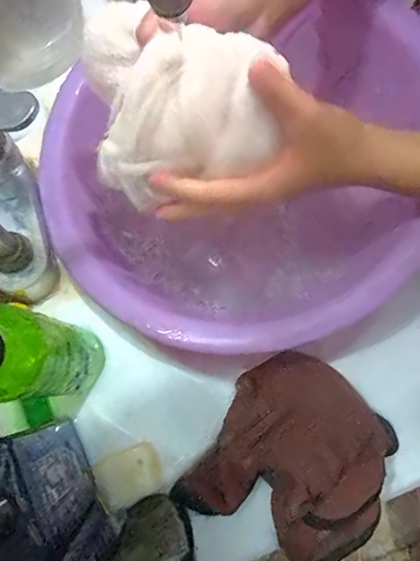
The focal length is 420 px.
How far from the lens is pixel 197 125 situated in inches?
10.10

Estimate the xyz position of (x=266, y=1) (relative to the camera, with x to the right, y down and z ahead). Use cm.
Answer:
(3.9, -19.2, 29.1)

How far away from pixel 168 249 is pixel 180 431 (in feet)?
0.540

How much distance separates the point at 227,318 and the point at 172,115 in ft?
0.597

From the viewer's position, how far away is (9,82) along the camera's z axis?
410 millimetres

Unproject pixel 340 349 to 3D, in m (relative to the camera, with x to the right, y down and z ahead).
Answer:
(0.110, 0.058, 0.354)

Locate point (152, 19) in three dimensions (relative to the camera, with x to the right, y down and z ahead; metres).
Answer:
(-0.036, -0.163, 0.263)

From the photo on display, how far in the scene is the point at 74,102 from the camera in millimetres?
396

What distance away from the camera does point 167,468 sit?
0.323 m

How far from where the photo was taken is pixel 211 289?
390 millimetres

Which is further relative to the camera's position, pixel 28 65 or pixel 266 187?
pixel 28 65

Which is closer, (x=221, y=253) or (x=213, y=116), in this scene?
(x=213, y=116)

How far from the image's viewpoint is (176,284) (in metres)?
0.391

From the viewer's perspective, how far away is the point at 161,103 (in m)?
0.259

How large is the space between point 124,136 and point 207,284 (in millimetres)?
158

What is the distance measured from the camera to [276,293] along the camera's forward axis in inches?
14.80

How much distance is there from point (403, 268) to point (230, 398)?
0.538 ft

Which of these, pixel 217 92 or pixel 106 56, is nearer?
pixel 217 92

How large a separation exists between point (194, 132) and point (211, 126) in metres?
0.011

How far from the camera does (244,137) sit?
0.249 m

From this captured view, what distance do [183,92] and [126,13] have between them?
0.076 m

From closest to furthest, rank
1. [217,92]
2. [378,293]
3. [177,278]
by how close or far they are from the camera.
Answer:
[217,92] → [378,293] → [177,278]

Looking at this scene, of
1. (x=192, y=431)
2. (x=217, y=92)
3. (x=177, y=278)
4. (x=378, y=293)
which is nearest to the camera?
(x=217, y=92)
